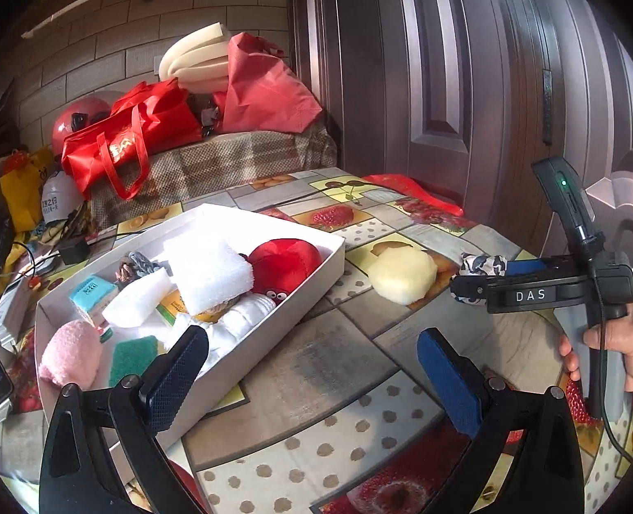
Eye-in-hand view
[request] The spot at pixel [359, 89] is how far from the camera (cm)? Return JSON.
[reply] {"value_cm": 65.4}
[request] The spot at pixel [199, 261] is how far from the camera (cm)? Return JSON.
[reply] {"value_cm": 16.6}
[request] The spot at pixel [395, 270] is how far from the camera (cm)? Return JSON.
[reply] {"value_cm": 22.6}
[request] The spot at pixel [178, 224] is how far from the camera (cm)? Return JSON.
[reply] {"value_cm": 32.9}
